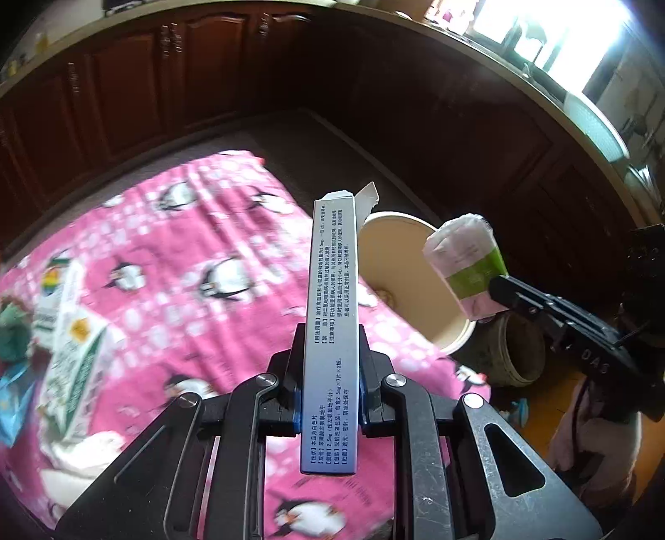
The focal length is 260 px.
### How far is the pink penguin-print cloth @ x=187, y=290 from me, looking through this camera?
Its depth is about 219 mm.

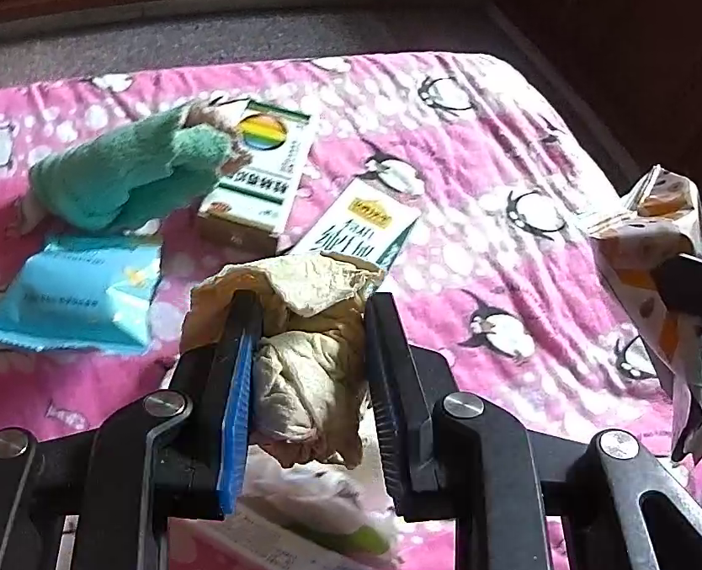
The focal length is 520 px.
### How far is the milk carton @ x=361, y=224 from me, looking through this camera?
Its depth is about 298 mm.

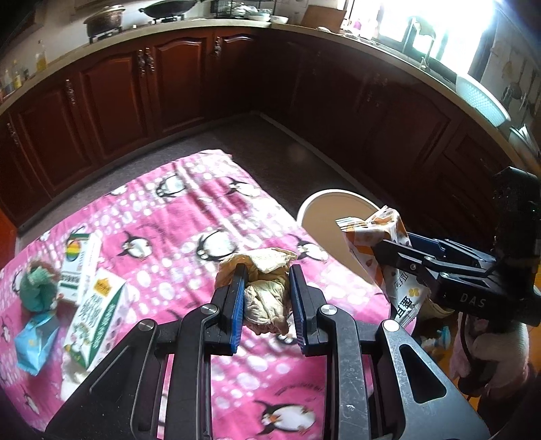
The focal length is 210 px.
### How far is the counter @ x=189, y=210 from me, looking through this camera?
Its depth is about 293 mm.

